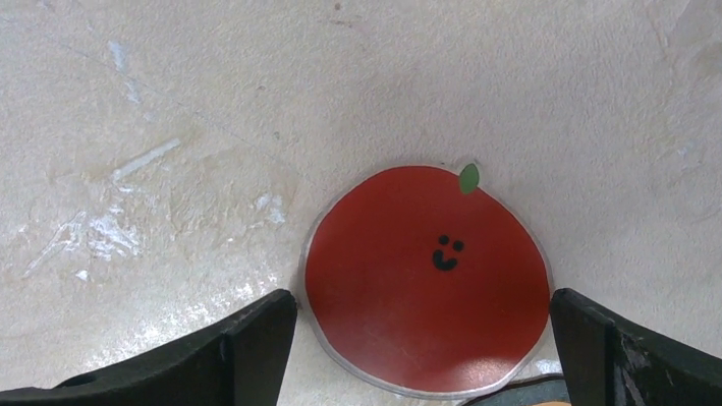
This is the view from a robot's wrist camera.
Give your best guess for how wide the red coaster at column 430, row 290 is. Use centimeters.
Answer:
The span of the red coaster at column 430, row 290 from edge to edge is 8.5 cm.
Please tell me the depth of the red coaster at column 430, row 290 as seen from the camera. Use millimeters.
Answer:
The red coaster at column 430, row 290 has a depth from the camera of 148 mm.
